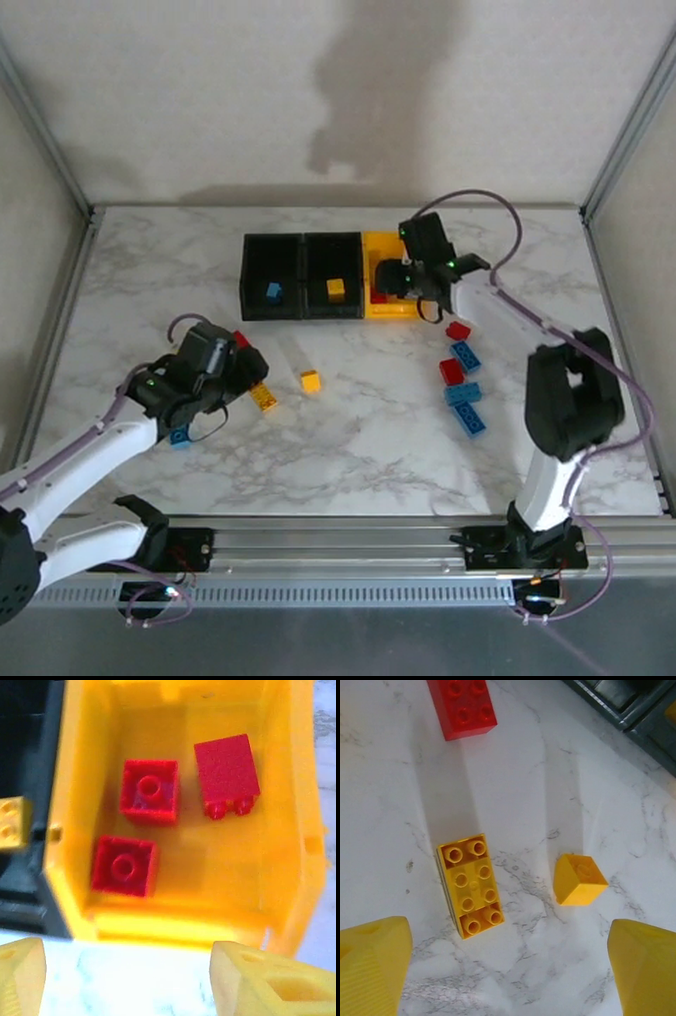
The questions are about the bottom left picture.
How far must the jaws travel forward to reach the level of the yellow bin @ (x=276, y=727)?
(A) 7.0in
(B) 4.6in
B
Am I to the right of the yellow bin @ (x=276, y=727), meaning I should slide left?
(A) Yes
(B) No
B
